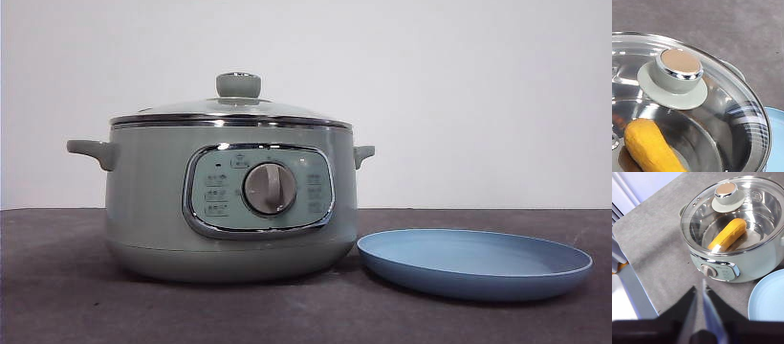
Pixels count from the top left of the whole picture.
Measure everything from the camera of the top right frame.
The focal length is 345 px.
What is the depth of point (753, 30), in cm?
84.4
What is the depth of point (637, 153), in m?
0.379
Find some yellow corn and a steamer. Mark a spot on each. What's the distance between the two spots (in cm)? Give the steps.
Yellow corn: pixel (660, 158), depth ≈ 37.1 cm
Steamer: pixel (629, 166), depth ≈ 40.2 cm
Difference across the image ≈ 4.3 cm
Depth difference = 40.2 - 37.1 = 3.1 cm
Straight-line distance = √(difference across the image² + depth difference²) = √(4.3² + 3.1²) = 5.3 cm
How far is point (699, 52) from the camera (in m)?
0.437
